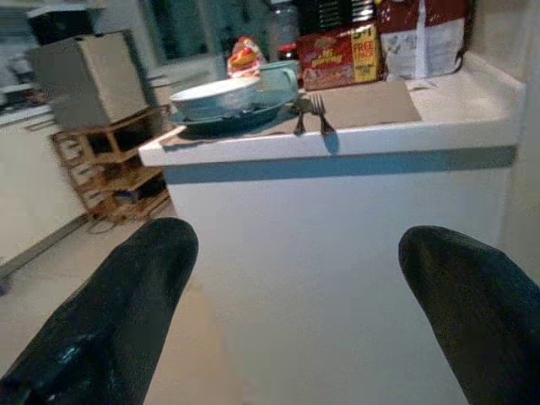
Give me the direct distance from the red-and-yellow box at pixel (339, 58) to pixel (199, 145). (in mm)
About 407 mm, straight-line.
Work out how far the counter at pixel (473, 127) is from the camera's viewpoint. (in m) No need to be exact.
0.42 m.
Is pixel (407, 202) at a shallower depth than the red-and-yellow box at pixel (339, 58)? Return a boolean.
True
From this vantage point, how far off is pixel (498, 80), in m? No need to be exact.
About 0.47 m from the camera.
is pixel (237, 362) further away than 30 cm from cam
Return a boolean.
True
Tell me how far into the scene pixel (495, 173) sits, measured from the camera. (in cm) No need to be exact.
Maybe 44 cm.
